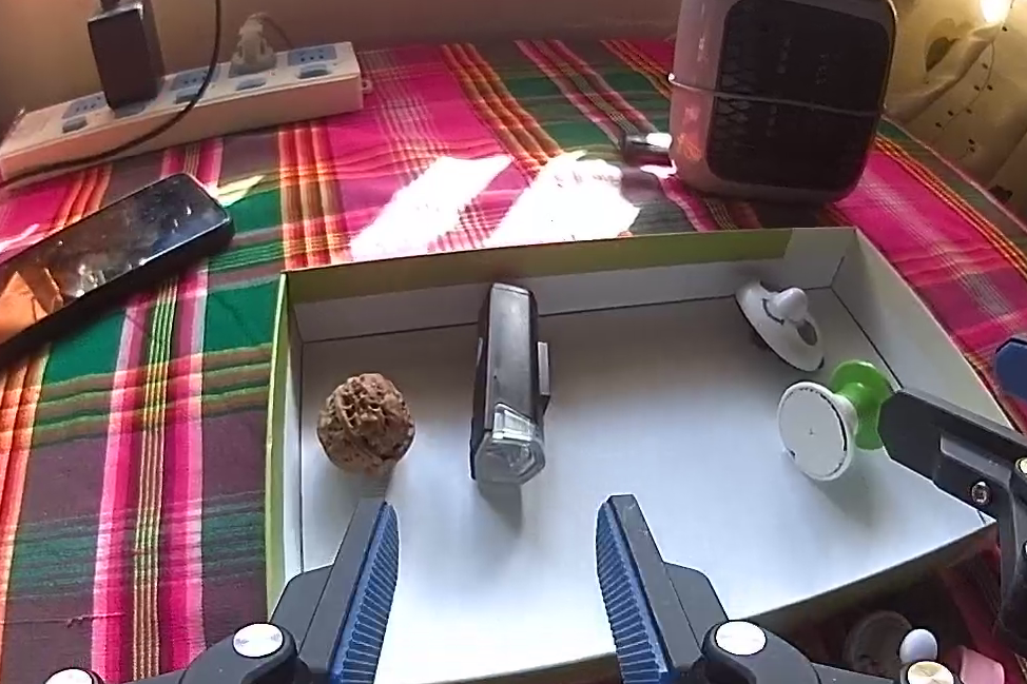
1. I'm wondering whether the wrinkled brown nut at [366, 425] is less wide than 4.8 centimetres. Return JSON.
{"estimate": true}
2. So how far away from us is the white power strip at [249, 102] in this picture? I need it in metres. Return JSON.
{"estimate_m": 0.354}
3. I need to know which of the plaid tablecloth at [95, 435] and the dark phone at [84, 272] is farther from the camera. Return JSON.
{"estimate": "dark phone"}
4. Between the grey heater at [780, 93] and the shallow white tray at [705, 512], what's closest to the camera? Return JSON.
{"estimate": "shallow white tray"}
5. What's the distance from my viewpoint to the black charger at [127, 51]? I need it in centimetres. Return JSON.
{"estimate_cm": 32.3}
